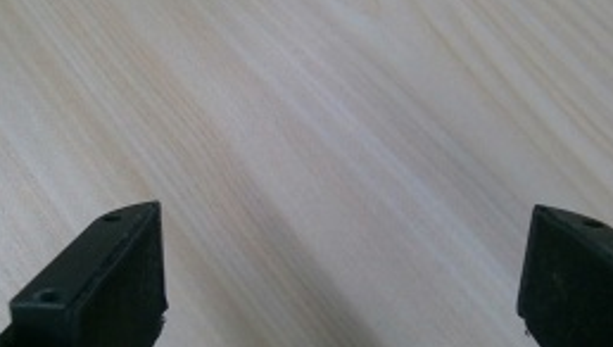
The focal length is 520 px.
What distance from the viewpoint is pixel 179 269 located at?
16.1 centimetres

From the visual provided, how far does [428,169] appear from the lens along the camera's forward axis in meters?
0.18

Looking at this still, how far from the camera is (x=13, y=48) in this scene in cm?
17.7

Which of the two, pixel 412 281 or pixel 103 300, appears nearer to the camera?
pixel 103 300

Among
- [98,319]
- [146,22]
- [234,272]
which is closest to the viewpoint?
[98,319]

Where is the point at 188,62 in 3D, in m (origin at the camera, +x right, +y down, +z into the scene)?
(-0.041, -0.038, 0.181)

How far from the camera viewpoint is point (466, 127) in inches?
7.24

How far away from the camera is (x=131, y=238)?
83 millimetres

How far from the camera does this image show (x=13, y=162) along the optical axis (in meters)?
0.17

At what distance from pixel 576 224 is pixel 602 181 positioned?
0.11 metres

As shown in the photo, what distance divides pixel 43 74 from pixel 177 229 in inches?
2.82

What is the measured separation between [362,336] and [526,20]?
0.434 feet

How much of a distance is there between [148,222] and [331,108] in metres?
0.10

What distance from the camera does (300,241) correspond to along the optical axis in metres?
0.17

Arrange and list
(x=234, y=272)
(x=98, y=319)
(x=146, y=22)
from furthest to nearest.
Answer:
(x=146, y=22)
(x=234, y=272)
(x=98, y=319)

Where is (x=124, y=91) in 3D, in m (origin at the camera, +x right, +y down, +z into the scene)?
(-0.062, -0.028, 0.176)

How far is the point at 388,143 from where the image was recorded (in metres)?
0.18

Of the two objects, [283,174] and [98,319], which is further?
[283,174]

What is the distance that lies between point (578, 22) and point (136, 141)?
16.9 cm

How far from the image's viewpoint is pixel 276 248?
0.17 meters

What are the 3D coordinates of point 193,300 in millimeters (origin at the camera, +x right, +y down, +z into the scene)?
(-35, 40, 158)
